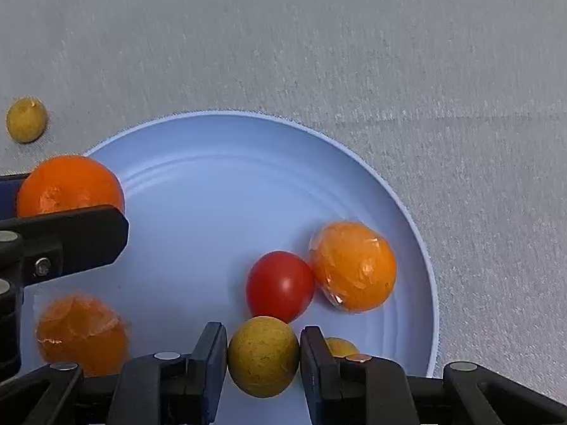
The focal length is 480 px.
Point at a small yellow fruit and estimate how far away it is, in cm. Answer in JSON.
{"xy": [263, 353], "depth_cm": 12.9}
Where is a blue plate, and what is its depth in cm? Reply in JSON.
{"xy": [221, 190], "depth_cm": 24.3}
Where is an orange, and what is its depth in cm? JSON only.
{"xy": [66, 182], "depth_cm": 14.6}
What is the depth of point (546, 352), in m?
0.198
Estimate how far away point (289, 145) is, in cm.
23.8
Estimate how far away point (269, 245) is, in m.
0.230
